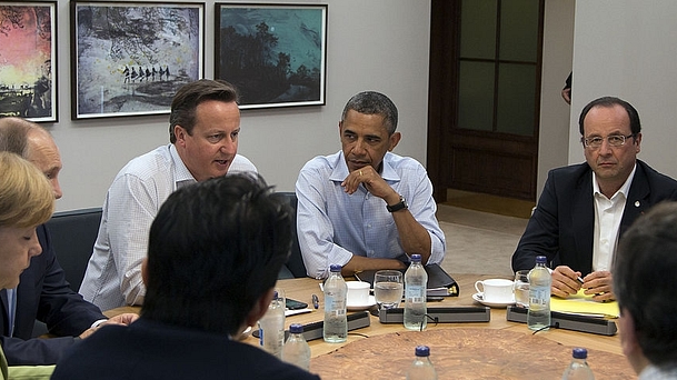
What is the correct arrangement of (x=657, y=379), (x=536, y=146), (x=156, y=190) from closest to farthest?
(x=657, y=379), (x=156, y=190), (x=536, y=146)

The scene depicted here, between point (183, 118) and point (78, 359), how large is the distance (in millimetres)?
2173

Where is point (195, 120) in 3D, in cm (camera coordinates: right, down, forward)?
(-52, -25, 366)

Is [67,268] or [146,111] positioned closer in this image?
[67,268]

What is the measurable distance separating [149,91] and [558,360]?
382 centimetres

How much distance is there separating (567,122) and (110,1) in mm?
4127

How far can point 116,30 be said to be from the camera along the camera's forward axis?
579 cm

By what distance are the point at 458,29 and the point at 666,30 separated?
308 cm

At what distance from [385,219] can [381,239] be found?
0.28 ft

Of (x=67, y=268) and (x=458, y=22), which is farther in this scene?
(x=458, y=22)

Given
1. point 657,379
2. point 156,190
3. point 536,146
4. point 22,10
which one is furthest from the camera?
point 536,146

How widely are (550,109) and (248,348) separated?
7176mm

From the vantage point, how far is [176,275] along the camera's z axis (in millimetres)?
1566

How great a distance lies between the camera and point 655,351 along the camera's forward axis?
154 centimetres

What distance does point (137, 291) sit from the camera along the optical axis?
10.7 ft

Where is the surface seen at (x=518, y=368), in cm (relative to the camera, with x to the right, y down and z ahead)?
(48, 47, 268)

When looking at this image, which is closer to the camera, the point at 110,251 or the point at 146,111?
the point at 110,251

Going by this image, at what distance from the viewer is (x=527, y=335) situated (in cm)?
298

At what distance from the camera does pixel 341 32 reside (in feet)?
22.7

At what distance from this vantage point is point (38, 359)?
2.58 m

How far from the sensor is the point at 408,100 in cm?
742

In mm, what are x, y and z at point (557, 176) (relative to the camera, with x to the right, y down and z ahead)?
(858, -54, 3949)

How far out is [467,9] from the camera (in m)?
8.93
